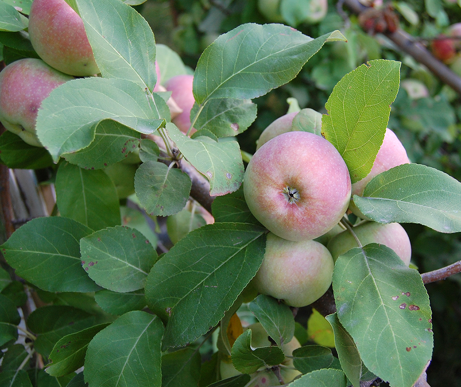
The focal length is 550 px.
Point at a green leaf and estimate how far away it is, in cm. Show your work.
Position in the image: (254, 60)
Edges: (194, 81), (338, 31)
Span in the image = √((338 − 194)² + (81 − 31)²) = 152 px
True span ≈ 10.2 cm
Depth = focal length × true span / span in the image = 550 × 10.2 / 152 = 36.9 cm
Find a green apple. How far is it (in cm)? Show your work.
Position in the image: (298, 186)
Edges: (272, 139), (323, 234)
Span in the image = √((323 − 272)² + (234 − 139)²) = 108 px
True span ≈ 6.6 cm
Depth = focal length × true span / span in the image = 550 × 6.6 / 108 = 33.6 cm
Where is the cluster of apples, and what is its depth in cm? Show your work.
Position in the image: (311, 210)
Edges: (294, 112), (305, 305)
Span in the image = √((305 − 294)² + (305 − 112)²) = 193 px
True span ≈ 12.1 cm
Depth = focal length × true span / span in the image = 550 × 12.1 / 193 = 34.5 cm
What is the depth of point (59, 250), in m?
0.389
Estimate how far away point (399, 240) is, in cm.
37.3
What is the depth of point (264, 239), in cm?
36.4
